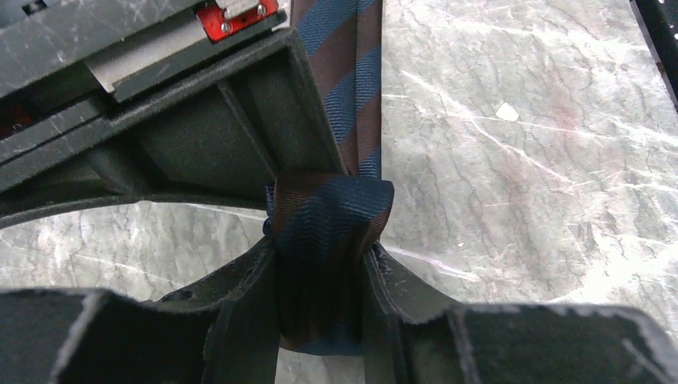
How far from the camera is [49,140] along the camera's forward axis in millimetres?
82

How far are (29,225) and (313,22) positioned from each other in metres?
0.19

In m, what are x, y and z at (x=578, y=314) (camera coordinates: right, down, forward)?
(0.023, 0.012, 0.033)

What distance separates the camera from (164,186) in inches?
4.19

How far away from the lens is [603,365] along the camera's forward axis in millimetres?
30

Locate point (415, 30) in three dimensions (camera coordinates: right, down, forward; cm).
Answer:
(4.2, -8.8, 18.5)

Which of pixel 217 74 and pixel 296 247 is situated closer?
pixel 217 74

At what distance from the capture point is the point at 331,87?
0.562 feet

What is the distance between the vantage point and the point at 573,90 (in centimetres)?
16.6

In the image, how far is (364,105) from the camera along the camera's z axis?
0.560 ft

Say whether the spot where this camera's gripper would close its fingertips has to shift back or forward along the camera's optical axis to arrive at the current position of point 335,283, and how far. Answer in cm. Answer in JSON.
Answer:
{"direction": "back", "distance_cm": 2.6}

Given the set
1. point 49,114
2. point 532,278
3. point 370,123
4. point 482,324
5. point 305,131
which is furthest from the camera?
point 370,123

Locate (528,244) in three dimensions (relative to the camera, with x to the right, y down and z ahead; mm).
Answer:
(84, 22, 151)

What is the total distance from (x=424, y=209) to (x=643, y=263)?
0.09 metres

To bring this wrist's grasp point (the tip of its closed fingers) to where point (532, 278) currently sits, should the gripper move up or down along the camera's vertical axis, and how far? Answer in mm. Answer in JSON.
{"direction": "down", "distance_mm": 19}

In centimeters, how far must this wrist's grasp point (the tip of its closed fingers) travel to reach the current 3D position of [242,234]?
4.5

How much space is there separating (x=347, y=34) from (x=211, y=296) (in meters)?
0.15

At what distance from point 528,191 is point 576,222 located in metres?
0.02

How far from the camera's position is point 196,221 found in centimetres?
17.4

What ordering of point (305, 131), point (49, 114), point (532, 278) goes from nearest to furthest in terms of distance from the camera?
point (49, 114)
point (305, 131)
point (532, 278)

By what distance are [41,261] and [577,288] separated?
25.9 cm

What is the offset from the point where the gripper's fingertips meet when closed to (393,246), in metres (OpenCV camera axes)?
(0.032, 0.007, 0.009)

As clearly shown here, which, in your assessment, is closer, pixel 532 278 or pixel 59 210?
pixel 59 210

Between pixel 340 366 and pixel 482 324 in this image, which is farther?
pixel 340 366

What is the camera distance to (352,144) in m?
0.16

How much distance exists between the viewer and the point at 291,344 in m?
0.13

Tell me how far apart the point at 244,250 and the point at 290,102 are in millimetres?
89
